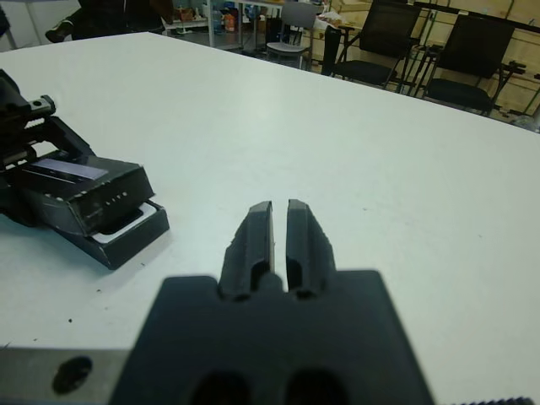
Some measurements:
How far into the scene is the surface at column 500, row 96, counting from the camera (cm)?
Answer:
184.8 centimeters
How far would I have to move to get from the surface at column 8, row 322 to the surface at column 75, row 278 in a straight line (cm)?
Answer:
3.9 centimeters
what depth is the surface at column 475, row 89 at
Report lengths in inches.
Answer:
70.2 inches
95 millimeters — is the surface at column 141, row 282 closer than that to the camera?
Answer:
nope
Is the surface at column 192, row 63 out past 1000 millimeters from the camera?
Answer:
nope
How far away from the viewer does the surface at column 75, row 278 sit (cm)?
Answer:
15.9 centimeters
